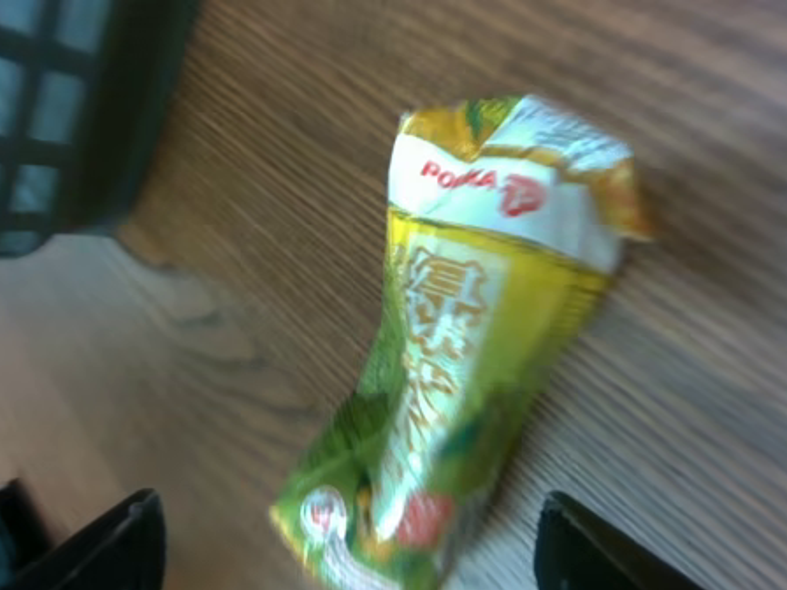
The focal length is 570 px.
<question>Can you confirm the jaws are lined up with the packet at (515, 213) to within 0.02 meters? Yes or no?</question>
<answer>No</answer>
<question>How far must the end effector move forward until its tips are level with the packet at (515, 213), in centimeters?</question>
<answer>5.6 centimeters</answer>
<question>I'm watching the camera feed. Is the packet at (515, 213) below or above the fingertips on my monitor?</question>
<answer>Above</answer>
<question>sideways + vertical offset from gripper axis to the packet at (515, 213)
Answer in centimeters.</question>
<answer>Right by 3.8 centimeters, up by 3.8 centimeters</answer>
